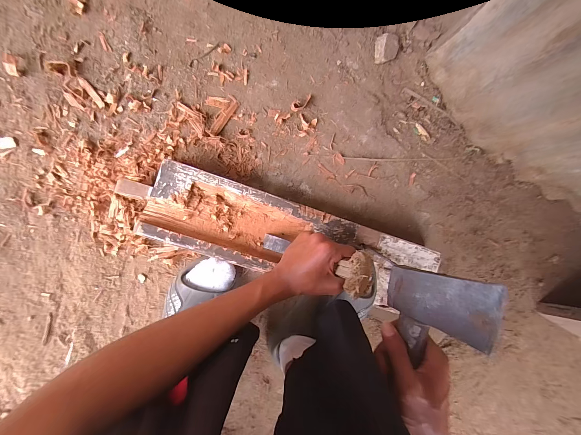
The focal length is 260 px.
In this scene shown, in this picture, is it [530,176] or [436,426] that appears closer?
[436,426]

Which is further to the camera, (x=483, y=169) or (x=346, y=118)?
(x=483, y=169)

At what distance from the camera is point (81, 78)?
1.455ft

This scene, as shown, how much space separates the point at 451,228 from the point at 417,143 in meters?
0.199

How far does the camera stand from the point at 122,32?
0.446 metres

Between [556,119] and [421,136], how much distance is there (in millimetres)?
204

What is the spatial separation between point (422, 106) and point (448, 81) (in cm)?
6.1

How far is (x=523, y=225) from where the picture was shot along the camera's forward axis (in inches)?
23.10

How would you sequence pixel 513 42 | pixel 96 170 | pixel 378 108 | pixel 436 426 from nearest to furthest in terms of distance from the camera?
pixel 436 426
pixel 513 42
pixel 96 170
pixel 378 108

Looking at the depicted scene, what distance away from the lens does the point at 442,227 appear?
1.849 ft

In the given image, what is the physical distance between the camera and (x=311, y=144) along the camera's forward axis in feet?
1.672

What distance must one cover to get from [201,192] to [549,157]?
65.1 cm

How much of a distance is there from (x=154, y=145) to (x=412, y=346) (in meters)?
0.505

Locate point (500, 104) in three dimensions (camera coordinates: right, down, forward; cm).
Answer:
(37.1, -20.1, 46.3)

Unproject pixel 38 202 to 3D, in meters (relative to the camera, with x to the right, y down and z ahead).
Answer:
(-0.436, -0.025, 0.452)

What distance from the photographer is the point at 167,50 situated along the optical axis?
1.509ft

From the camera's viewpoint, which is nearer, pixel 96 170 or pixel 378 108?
pixel 96 170

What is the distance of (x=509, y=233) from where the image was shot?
588 millimetres

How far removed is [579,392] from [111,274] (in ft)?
3.505

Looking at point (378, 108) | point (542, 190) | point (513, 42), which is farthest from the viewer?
point (542, 190)

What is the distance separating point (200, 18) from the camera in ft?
1.515

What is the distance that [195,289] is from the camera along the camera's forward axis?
471 millimetres

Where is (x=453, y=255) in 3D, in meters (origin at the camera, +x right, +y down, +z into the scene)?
(0.356, 0.084, 0.573)
